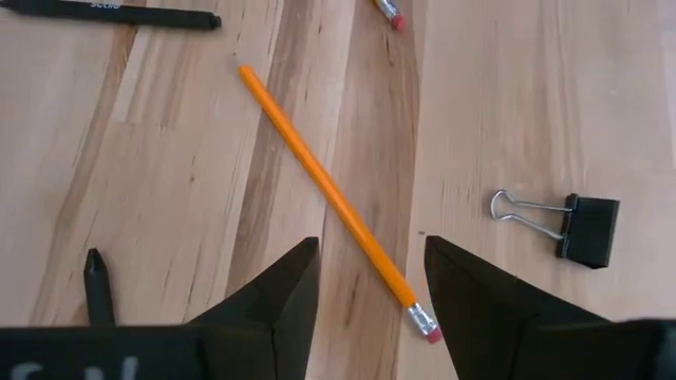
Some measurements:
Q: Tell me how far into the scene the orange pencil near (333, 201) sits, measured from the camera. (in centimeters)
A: About 17.4 cm
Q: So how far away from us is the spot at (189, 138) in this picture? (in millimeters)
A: About 189 mm
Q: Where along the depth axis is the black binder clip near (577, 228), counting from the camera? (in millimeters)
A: About 163 mm
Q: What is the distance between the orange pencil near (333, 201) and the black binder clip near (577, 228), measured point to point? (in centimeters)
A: About 11.8 cm
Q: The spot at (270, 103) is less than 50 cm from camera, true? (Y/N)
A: Y
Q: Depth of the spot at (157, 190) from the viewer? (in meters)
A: About 0.182 m
